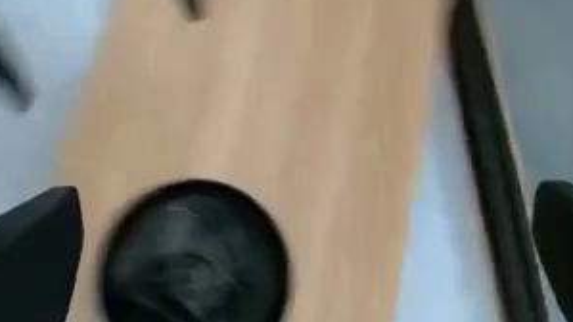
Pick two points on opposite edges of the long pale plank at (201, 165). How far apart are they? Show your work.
Real size ≈ 19.2 cm
Opposite edges: (66, 143), (408, 199)
Size in the image = √((408 - 66)² + (199 - 143)²) = 347 px
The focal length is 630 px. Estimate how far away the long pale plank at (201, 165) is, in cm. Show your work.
Depth = focal length × real size / size in the image = 630 × 19.2 / 347 = 34.9 cm
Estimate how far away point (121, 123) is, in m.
0.335
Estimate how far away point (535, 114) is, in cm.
146.4
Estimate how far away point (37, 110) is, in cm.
37.6
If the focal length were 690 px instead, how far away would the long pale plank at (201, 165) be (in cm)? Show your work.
Depth = focal length × real size / size in the image = 690 × 19.2 / 347 = 38.2 cm
